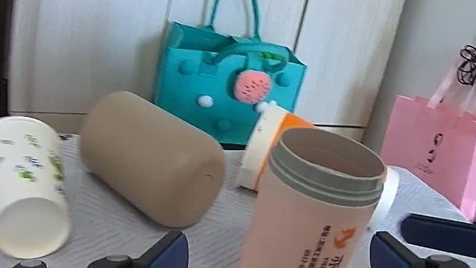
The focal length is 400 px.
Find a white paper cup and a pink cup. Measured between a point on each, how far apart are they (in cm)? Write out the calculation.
White paper cup: at (18, 166), depth ≈ 20.5 cm
Pink cup: at (321, 183), depth ≈ 17.7 cm
Offset across the image ≈ 17.8 cm
Depth offset = 20.5 − 17.7 = 2.8 cm
Straight-line distance = √(offset across the image² + depth offset²) = √(17.8² + 2.8²) = 18.0 cm
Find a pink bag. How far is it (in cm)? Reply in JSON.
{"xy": [439, 140], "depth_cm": 93.5}
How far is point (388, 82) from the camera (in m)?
1.22
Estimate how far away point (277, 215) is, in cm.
19.0
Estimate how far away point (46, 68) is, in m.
0.76
